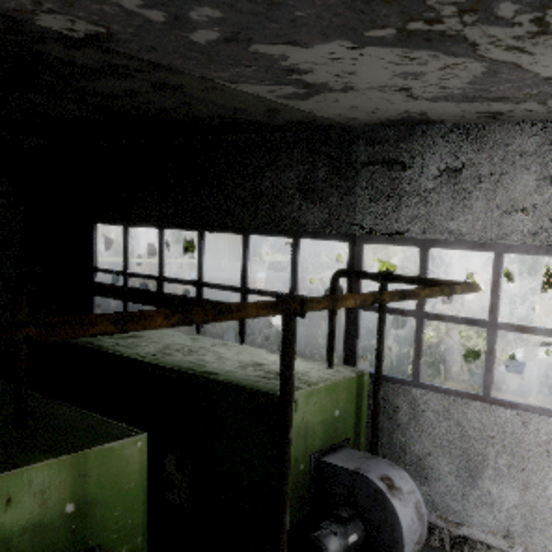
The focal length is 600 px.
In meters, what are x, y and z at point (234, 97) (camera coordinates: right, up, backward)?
(-0.50, 2.50, -8.85)

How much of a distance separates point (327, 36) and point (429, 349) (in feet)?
69.9

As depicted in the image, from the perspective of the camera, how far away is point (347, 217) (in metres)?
10.5

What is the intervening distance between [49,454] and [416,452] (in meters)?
6.00

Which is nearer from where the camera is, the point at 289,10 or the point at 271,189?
the point at 289,10

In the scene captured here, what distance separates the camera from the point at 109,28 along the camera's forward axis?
6269mm

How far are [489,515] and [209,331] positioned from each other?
1281 cm

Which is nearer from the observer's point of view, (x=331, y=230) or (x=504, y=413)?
(x=504, y=413)

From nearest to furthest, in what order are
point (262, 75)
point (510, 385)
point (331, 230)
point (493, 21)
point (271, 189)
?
point (493, 21) < point (262, 75) < point (331, 230) < point (271, 189) < point (510, 385)

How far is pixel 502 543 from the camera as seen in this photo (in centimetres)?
861

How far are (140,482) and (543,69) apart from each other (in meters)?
5.87

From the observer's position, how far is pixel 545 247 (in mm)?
8133

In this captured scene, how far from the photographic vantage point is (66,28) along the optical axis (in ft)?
21.1

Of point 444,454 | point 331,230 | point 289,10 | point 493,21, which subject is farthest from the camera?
point 331,230

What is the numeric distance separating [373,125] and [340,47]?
411 centimetres

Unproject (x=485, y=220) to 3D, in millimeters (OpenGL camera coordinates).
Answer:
(3231, 841, -8728)

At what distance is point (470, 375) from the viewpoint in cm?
2204

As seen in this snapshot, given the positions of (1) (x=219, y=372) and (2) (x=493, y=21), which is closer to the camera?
(2) (x=493, y=21)

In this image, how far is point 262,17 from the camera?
17.7ft

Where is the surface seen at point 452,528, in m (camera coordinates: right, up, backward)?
(2.90, -4.15, -9.21)

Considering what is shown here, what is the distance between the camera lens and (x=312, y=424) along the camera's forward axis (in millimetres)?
8210

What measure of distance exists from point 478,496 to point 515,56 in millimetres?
6606

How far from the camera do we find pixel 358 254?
10414 mm
